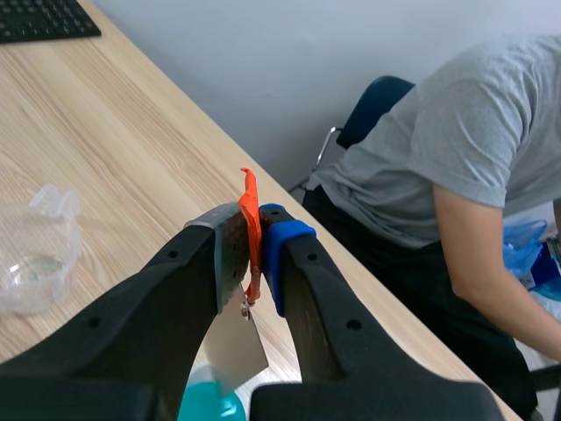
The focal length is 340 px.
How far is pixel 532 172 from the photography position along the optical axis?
2.087ft

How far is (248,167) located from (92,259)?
0.955ft

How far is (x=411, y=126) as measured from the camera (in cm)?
70.7

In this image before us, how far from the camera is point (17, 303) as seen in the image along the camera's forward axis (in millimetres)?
356

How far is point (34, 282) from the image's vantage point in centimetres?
37.4

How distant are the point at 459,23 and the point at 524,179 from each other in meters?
0.442

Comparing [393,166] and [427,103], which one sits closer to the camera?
[427,103]

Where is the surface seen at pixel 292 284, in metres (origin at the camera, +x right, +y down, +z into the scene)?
(0.002, 0.021, 0.093)

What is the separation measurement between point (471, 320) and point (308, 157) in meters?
0.676

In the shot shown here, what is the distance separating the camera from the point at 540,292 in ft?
6.624

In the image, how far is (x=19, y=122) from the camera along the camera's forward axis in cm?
48.8

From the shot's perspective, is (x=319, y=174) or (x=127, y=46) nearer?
(x=127, y=46)

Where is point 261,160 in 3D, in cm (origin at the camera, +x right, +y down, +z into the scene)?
(-8.2, -16.4, 116.1)

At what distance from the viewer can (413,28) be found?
84.0cm

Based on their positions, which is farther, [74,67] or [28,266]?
[74,67]

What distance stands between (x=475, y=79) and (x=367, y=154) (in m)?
0.287

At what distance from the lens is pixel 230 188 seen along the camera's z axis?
0.565 metres
